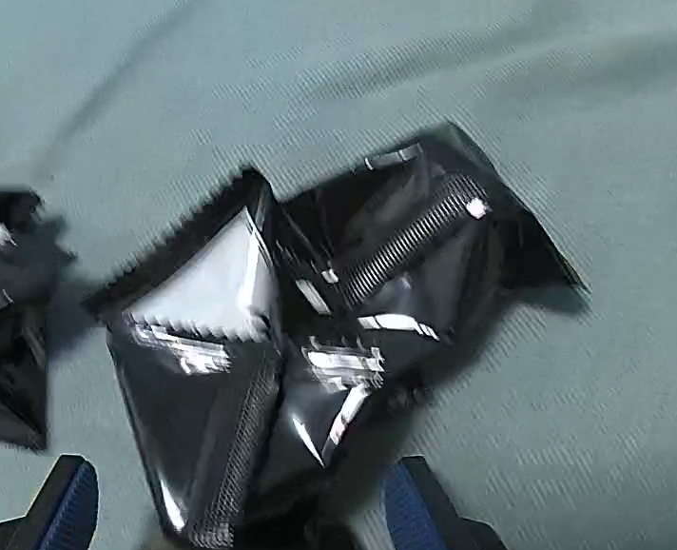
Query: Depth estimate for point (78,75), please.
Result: Point (78,75) sits about 208 mm away.
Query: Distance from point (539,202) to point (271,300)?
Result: Around 76 mm.
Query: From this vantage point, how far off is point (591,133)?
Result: Roughly 151 mm from the viewpoint.
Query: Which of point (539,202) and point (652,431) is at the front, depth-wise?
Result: Pretty sure it's point (652,431).
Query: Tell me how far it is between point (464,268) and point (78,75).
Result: It's about 175 mm.
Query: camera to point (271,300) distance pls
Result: Estimated at 115 mm.
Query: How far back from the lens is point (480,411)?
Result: 126 mm or so.
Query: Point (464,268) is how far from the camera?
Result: Its depth is about 118 mm.
